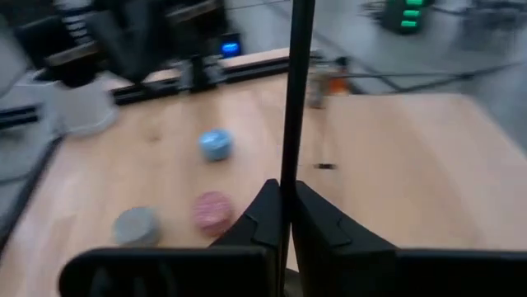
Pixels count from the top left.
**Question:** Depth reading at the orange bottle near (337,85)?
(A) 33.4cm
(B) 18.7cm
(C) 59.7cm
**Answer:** (C) 59.7cm

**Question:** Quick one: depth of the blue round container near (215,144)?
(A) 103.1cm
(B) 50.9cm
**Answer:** (B) 50.9cm

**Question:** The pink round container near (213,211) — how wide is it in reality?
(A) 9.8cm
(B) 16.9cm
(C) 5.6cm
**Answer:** (C) 5.6cm

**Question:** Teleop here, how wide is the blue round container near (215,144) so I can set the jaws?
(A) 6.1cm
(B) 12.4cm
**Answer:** (A) 6.1cm

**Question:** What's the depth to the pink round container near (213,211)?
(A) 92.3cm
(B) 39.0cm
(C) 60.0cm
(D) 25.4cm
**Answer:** (B) 39.0cm

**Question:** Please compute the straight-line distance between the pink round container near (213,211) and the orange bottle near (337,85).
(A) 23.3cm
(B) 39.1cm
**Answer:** (B) 39.1cm

